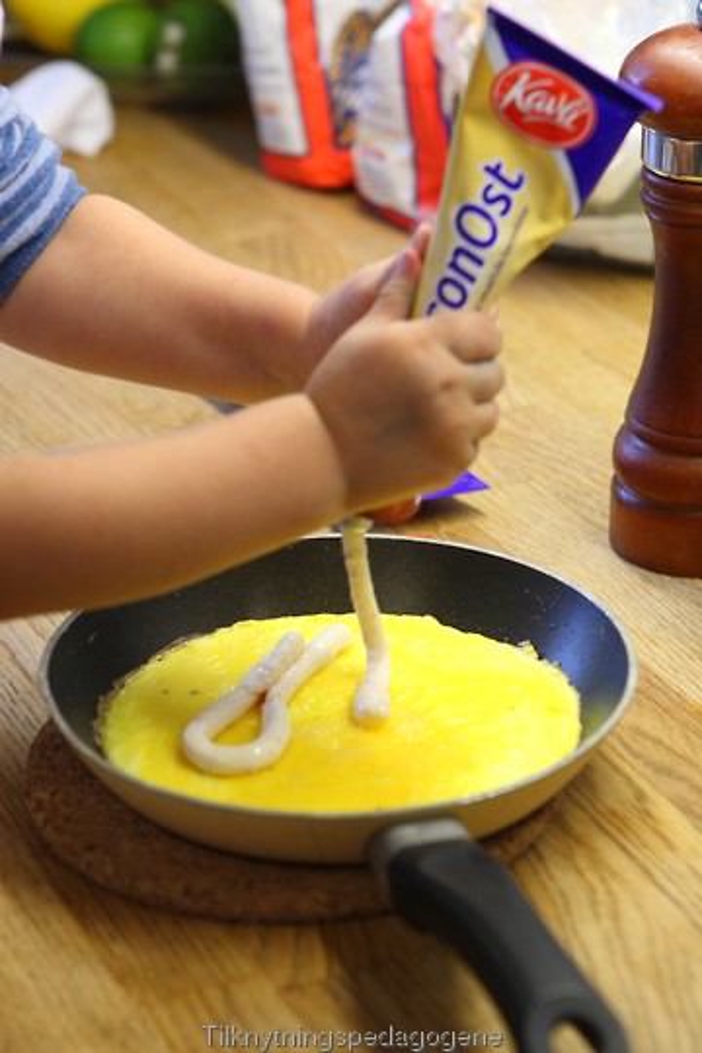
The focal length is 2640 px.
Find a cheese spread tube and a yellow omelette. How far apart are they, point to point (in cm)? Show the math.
Cheese spread tube: pixel (517, 160), depth ≈ 84.5 cm
Yellow omelette: pixel (336, 755), depth ≈ 92.4 cm
Difference across the image ≈ 20.6 cm
Depth difference = 92.4 - 84.5 = 7.9 cm
Distance = √(difference across the image² + depth difference²) = √(20.6² + 7.9²) = 22.1 cm
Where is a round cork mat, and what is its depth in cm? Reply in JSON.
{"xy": [190, 862], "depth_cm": 89.4}
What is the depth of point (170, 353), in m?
1.06
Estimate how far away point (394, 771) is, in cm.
91.4
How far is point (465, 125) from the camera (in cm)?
85.1
